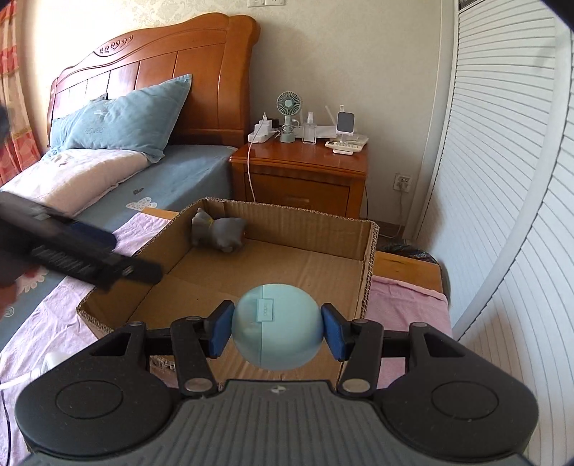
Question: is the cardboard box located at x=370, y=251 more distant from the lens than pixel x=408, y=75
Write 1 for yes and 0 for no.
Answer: 0

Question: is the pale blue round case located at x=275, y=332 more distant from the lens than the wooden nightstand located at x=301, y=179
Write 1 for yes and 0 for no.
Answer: 0

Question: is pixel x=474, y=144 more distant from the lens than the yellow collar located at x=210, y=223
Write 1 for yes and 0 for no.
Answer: 1

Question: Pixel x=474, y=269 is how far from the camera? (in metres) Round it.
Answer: 0.58m, roughly.

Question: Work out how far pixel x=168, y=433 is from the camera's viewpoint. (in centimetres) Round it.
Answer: 4cm or so.

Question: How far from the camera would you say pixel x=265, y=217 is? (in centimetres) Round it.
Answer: Around 37cm.

